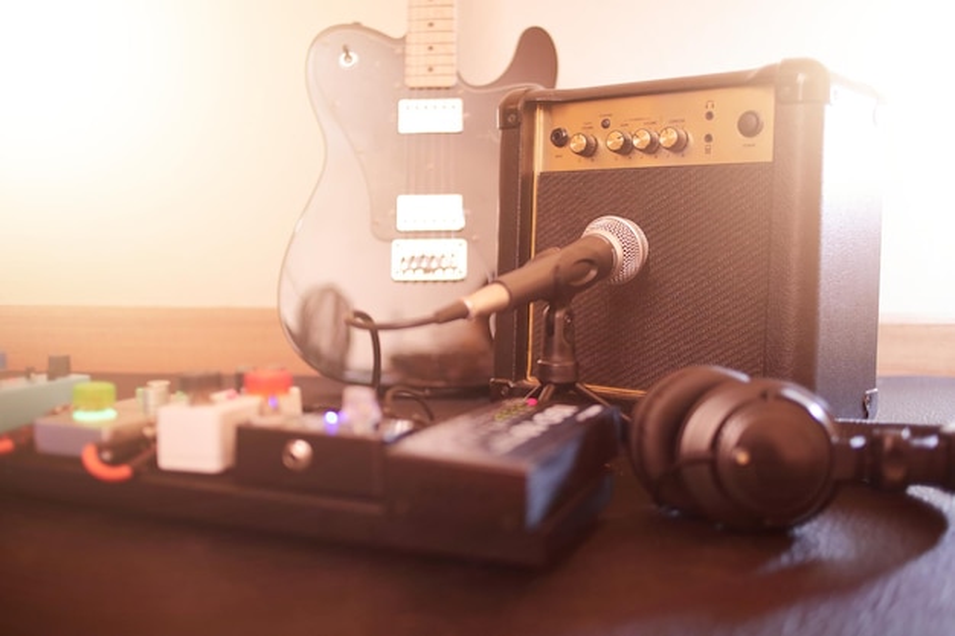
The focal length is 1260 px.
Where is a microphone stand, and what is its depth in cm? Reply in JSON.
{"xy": [560, 356], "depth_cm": 98.9}
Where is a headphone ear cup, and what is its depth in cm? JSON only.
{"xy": [758, 455], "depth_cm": 74.9}
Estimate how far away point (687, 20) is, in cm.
143.3
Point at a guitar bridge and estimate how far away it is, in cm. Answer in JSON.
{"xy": [427, 260], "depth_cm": 134.2}
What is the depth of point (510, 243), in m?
1.13
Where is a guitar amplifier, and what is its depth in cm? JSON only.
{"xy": [707, 228], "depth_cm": 102.4}
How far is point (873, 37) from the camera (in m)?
1.39
